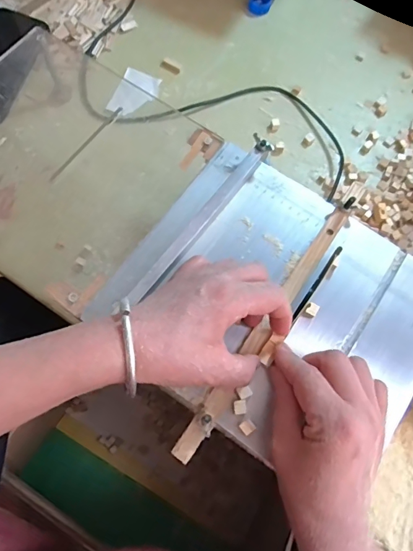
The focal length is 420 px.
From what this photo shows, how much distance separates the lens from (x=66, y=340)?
0.272 m

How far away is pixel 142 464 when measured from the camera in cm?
66.3

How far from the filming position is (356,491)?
26.8 cm

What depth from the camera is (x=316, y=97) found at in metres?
0.551

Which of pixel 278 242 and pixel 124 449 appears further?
pixel 124 449

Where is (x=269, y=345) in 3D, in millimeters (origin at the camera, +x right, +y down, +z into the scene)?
(52, 58, 348)

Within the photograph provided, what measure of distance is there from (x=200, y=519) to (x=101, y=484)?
0.526ft

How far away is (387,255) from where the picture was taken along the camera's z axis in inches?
15.42

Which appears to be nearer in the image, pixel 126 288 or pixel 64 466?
pixel 126 288

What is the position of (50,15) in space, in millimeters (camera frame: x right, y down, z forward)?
(-218, -363, 578)

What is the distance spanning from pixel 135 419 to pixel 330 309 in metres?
0.444

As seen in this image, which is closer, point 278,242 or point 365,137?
point 278,242

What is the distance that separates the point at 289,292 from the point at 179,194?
0.139m

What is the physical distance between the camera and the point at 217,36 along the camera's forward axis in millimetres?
579

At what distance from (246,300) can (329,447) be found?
108mm

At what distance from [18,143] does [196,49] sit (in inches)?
11.78

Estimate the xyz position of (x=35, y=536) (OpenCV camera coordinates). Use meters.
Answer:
(-0.166, 0.253, 0.409)

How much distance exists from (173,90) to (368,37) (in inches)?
11.45

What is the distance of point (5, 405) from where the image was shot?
10.20 inches

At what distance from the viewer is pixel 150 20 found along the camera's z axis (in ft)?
1.905

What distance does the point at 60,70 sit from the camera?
0.533 metres

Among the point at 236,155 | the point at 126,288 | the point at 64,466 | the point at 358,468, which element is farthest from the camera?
the point at 64,466

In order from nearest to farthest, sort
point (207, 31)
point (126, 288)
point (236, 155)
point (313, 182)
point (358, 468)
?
point (358, 468)
point (126, 288)
point (236, 155)
point (313, 182)
point (207, 31)
